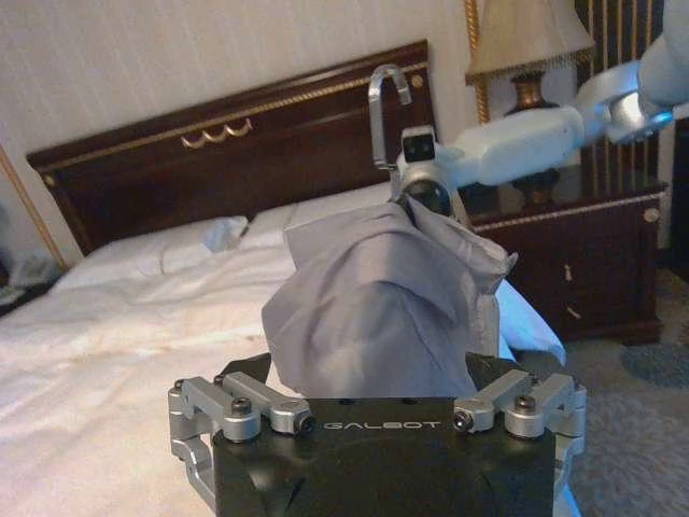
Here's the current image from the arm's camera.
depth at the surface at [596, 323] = 5.1 ft
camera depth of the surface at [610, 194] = 4.5 ft
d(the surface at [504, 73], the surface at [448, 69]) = 1.2 ft
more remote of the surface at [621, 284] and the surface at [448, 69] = the surface at [448, 69]
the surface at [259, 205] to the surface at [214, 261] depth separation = 1.9 ft
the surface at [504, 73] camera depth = 4.8 ft
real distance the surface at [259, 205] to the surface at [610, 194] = 4.7 ft
